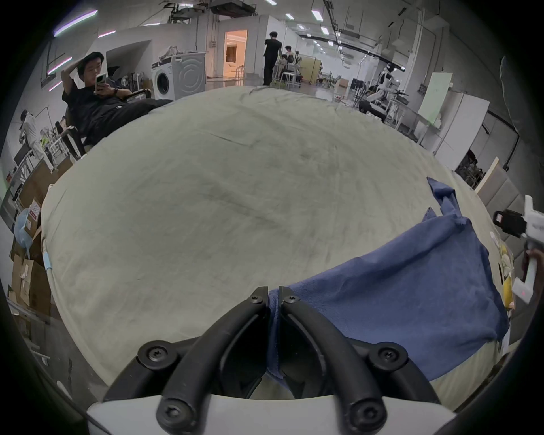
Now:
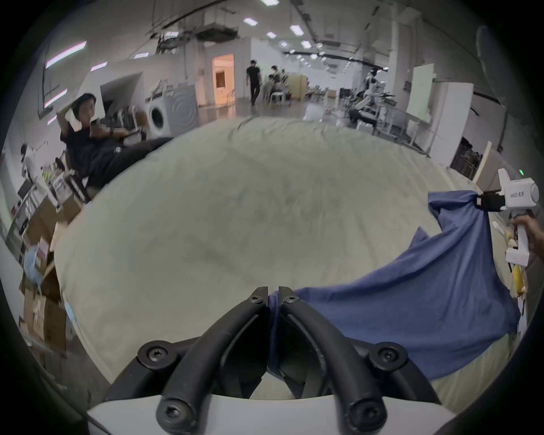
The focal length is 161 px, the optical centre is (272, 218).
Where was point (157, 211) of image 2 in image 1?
[158, 153]
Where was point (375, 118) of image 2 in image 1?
[385, 113]
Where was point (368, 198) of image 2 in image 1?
[382, 170]
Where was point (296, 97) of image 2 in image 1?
[307, 80]
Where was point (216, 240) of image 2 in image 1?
[224, 180]
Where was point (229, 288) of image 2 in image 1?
[235, 230]
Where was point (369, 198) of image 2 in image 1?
[383, 170]
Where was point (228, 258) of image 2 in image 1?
[236, 199]
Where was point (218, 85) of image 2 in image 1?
[228, 59]
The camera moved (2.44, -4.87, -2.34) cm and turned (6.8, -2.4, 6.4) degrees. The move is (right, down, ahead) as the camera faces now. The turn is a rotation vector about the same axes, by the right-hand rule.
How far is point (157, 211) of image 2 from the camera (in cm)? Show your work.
In image 1: (158, 153)
Lens distortion: too large to triangulate
Depth by eye ≈ 26.1 cm
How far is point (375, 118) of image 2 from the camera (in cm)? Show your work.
In image 1: (385, 113)
Lens distortion: too large to triangulate
Depth by eye ≈ 274.9 cm
